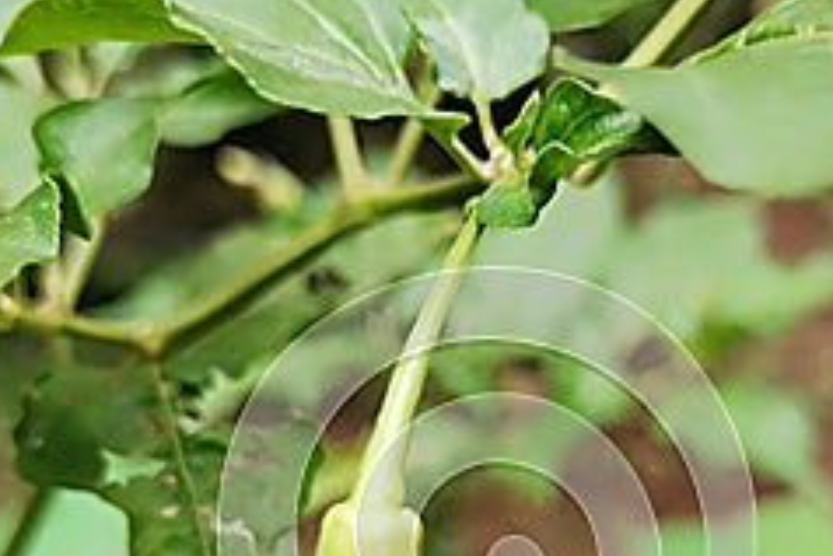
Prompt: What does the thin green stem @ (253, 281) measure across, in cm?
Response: 0.2 cm

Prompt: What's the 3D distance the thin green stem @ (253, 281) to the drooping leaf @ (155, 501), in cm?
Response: 3.3 cm

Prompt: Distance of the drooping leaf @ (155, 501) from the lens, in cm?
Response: 25.2 cm

